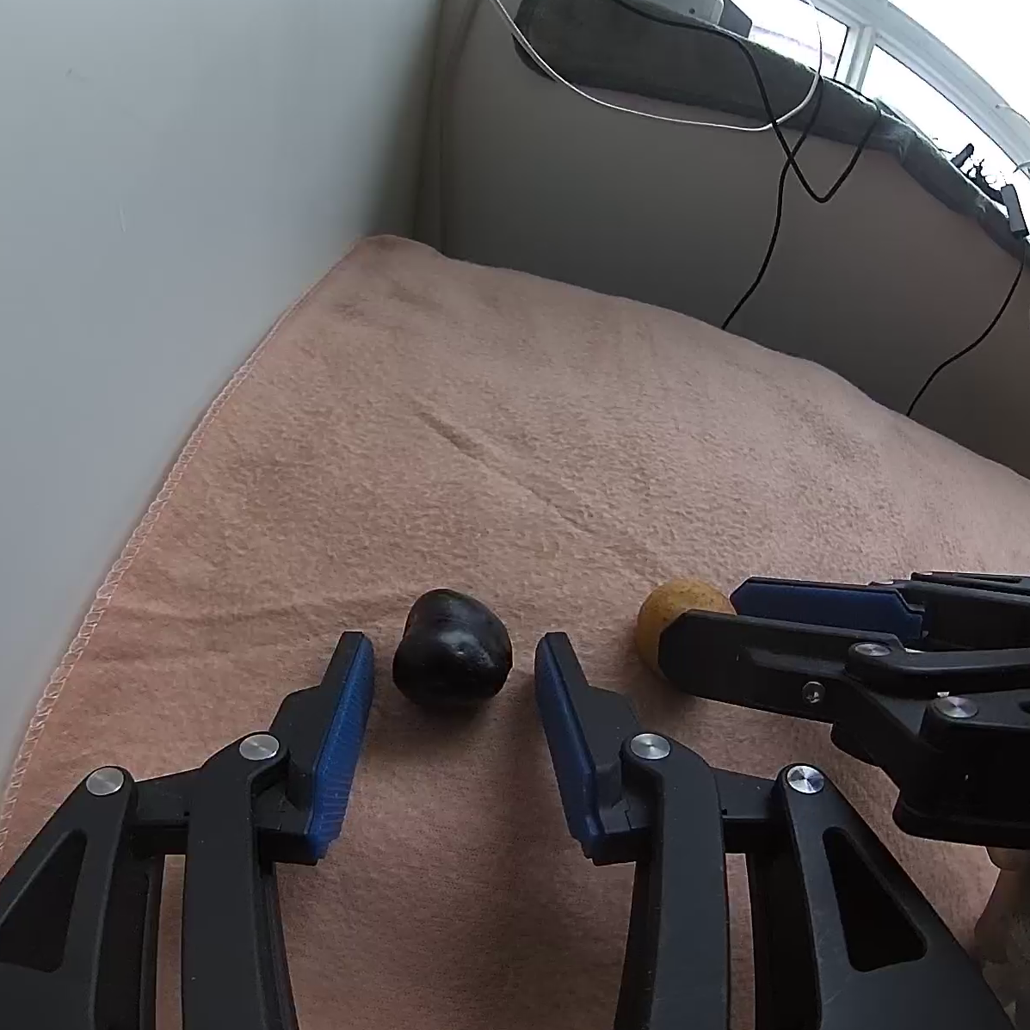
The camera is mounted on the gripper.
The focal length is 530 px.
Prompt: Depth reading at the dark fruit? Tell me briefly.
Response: Roughly 11 cm.

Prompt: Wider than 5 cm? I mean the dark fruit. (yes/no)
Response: no

